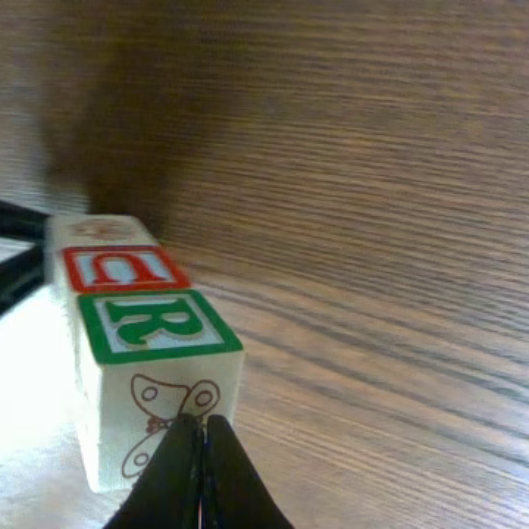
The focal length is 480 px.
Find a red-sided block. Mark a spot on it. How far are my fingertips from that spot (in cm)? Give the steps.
Where the fingertips would meet: at (196, 438), depth ≈ 9.5 cm
Red-sided block: at (108, 269), depth ≈ 12.6 cm
Ahead = object depth − fingertip depth = 12.6 − 9.5 = 3.1 cm
Right of the fingertips ≈ -2.3 cm
Down from the fingertips ≈ -3.3 cm
Distance = √(ahead² + right² + down²) = √(3.1² + (-2.3)² + (-3.3)²) = 5.1 cm
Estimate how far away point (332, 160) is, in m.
0.136
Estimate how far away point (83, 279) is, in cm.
11.9
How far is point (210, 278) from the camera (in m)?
0.164
